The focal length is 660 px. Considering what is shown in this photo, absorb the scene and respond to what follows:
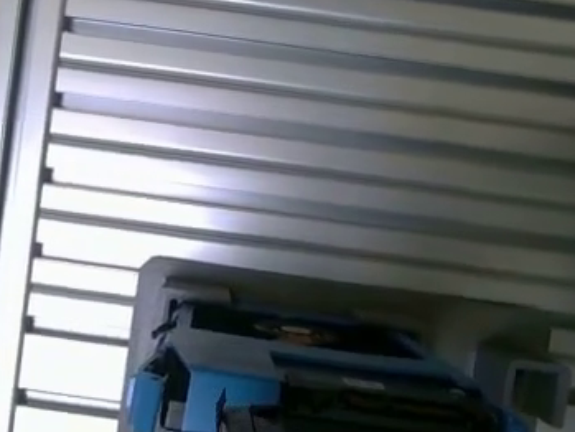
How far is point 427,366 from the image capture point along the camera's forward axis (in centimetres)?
23.4

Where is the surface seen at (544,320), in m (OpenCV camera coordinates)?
(0.132, 0.055, 0.357)

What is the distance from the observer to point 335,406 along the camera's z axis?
0.640 feet

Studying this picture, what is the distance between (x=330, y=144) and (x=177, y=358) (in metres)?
0.177

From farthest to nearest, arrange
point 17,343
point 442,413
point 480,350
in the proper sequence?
point 480,350 > point 17,343 > point 442,413

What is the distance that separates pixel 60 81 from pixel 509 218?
0.245m

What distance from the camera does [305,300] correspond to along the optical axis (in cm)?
34.3

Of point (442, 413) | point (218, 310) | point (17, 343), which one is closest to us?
point (442, 413)

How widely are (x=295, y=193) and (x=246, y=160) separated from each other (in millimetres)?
31

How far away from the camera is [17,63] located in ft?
1.079

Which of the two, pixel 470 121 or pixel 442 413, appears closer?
pixel 442 413

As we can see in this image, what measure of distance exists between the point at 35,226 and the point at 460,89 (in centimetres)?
23.2

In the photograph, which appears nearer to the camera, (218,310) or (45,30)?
(218,310)

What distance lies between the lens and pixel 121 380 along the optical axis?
332 millimetres

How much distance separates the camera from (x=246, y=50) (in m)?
0.342

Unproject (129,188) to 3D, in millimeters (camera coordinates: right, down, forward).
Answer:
(-83, -14, 335)

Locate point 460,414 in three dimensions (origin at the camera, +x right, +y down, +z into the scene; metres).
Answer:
(0.051, 0.059, 0.200)

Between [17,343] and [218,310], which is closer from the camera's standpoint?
[218,310]

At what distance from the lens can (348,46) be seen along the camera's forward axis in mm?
347

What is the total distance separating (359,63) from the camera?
34.7cm

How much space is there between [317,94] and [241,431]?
0.234m

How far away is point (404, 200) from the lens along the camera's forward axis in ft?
1.148

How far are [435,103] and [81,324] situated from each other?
0.217 meters
